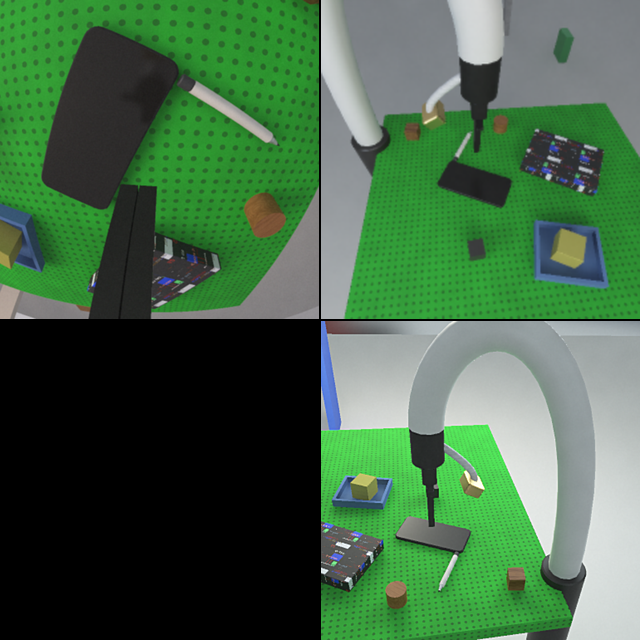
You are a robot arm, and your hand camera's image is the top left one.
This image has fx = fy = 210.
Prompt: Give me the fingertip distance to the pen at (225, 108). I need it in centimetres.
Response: 9.0 cm

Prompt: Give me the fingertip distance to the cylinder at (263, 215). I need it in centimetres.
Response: 13.3 cm

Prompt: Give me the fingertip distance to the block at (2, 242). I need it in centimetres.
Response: 23.4 cm

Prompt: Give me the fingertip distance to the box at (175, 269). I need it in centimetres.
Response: 16.5 cm

